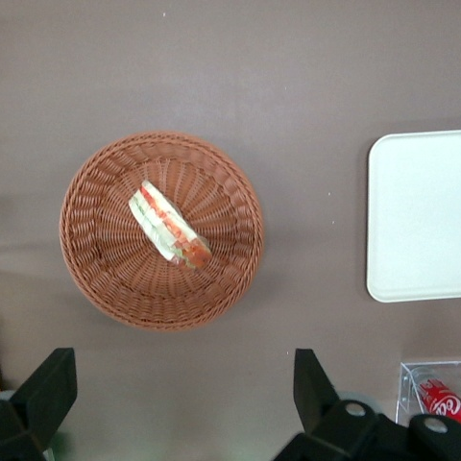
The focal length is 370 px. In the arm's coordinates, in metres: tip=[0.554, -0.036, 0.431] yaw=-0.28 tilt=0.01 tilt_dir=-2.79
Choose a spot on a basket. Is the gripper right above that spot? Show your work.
Basket: pixel (110, 257)
Spot straight below the gripper: (209, 222)
Offset right in the picture ≈ -0.155 m
Offset up in the picture ≈ -0.054 m
Picture right, in the arm's axes = (cos(yaw), sin(yaw)) = (cos(-0.28), sin(-0.28)) = (0.961, -0.276)
Picture up, in the arm's axes = (-sin(yaw), cos(yaw)) = (0.276, 0.961)
Move = offset right × picture right + offset up × picture up = -0.155 × (0.961, -0.276) + (-0.054) × (0.276, 0.961) = (-0.164, -0.009) m
Goal = tip + move = (0.554, -0.036) + (-0.164, -0.009) = (0.390, -0.045) m
Length of the move = √((-0.164)² + (-0.009)²) = 0.164 m
Lined up (within 0.02 m)? 0.164 ≥ 0.02, so no
